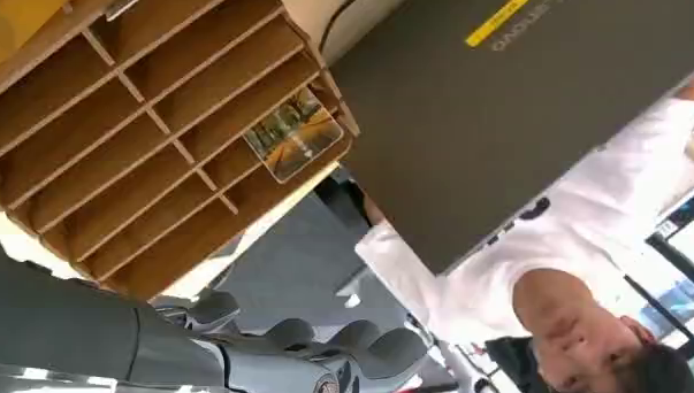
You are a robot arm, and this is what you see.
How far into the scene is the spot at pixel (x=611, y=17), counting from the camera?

35.6 cm

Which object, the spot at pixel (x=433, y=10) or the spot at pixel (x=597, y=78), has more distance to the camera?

the spot at pixel (x=433, y=10)

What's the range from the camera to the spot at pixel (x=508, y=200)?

33.3 cm

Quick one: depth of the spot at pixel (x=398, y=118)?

41.6 cm

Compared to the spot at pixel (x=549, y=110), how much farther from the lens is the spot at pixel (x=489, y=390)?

160.0 cm

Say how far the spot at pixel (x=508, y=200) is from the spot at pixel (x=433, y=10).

21.0 cm

